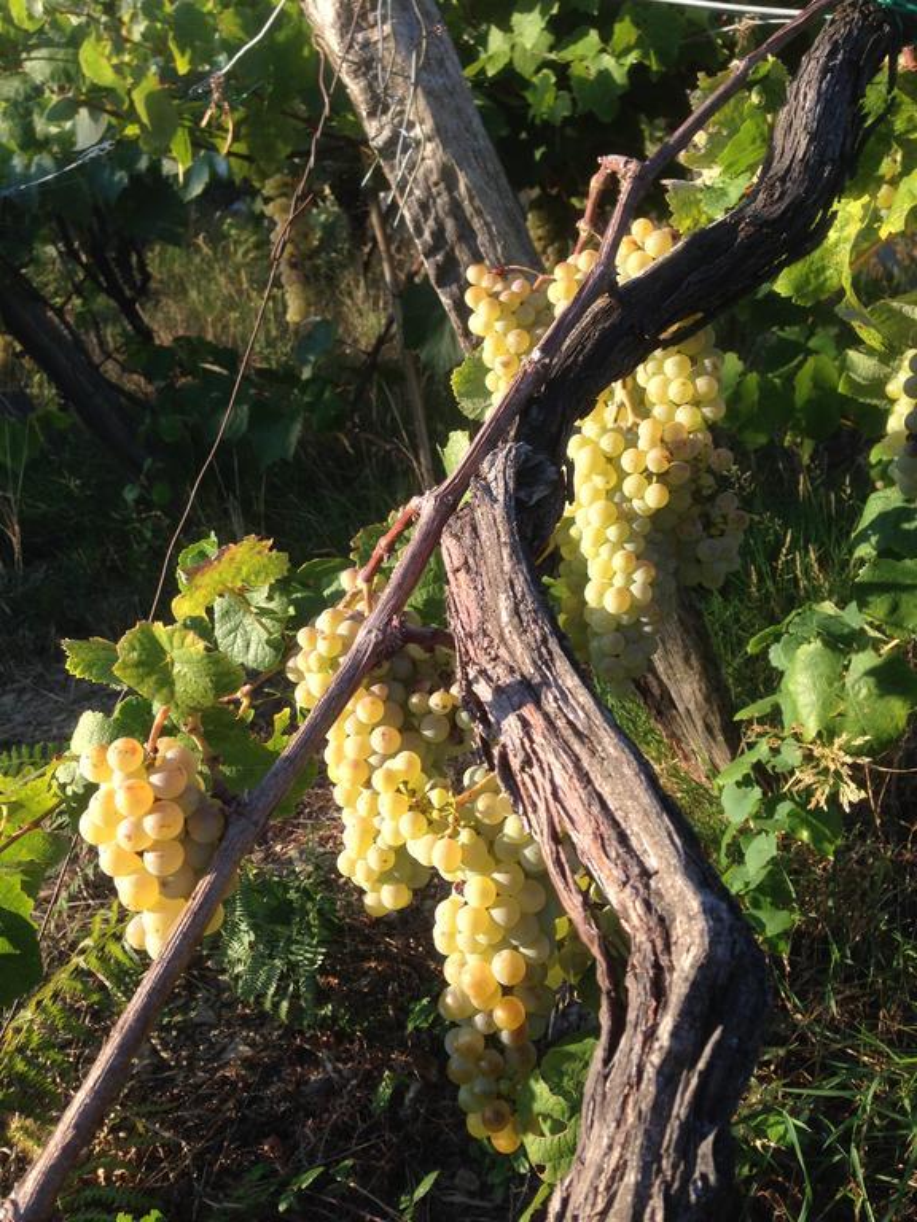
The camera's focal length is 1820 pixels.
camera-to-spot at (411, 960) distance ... 126 centimeters
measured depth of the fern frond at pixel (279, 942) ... 123 centimeters
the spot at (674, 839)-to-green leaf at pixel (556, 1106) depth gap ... 21 centimeters
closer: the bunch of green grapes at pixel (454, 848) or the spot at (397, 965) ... the bunch of green grapes at pixel (454, 848)
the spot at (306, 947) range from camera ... 122 centimeters
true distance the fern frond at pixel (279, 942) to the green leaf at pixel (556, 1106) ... 33 centimeters
